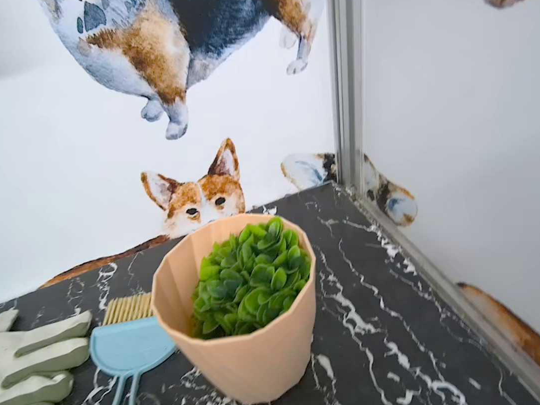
what is distance of the spot at (55,381) to the camera
Answer:
34 cm
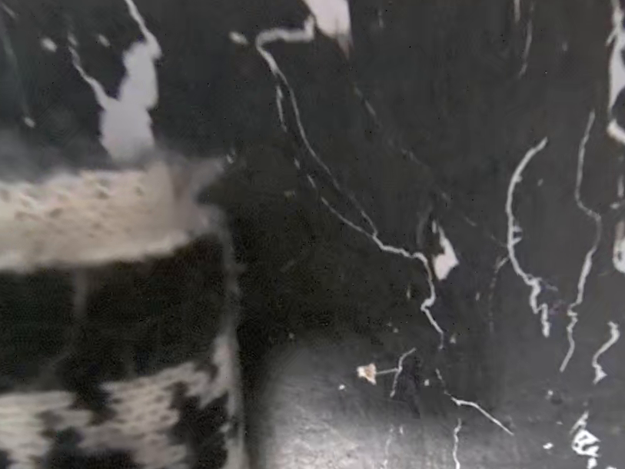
what is distance of the spot at (324,383) to the camera
Answer:
12 cm
